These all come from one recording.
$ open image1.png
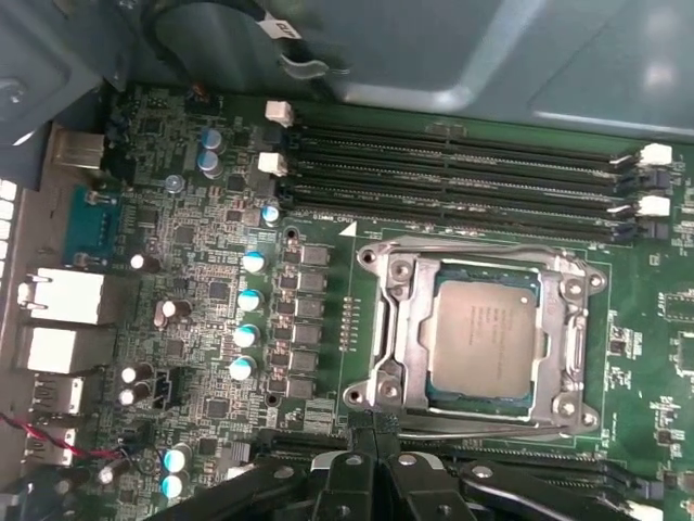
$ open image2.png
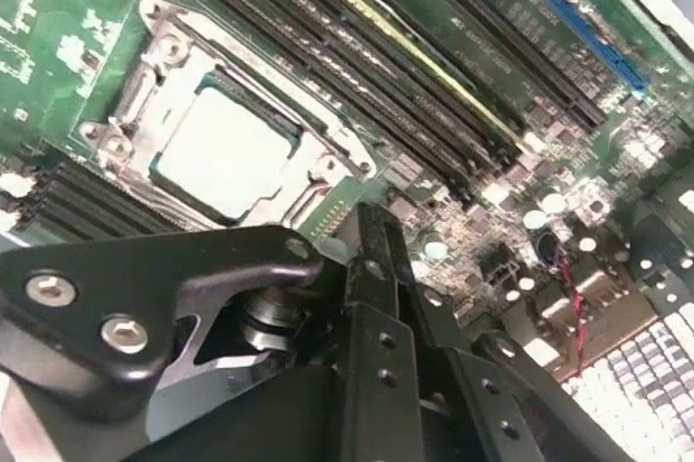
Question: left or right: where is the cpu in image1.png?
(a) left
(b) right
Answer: (b) right

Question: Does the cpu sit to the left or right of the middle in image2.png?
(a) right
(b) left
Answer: (b) left

